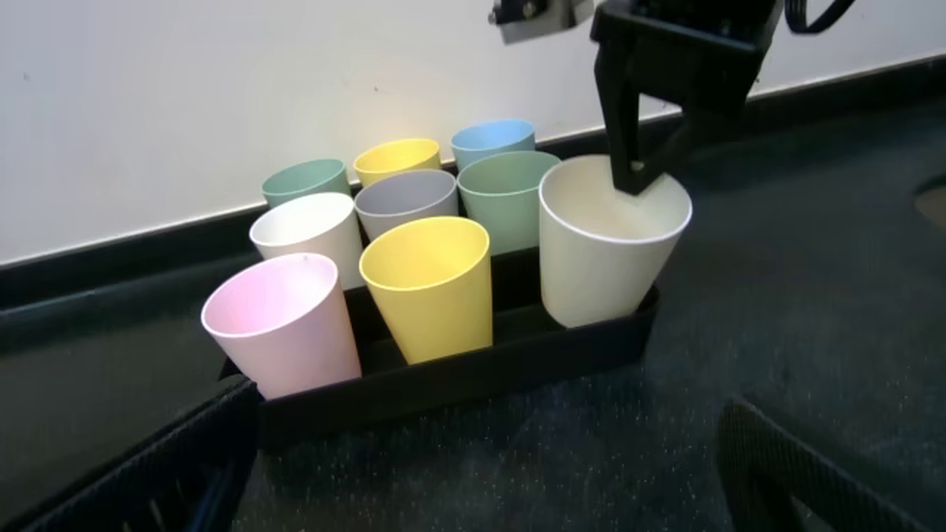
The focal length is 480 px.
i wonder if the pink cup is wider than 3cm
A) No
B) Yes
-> B) Yes
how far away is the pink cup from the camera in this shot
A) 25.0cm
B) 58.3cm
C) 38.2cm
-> A) 25.0cm
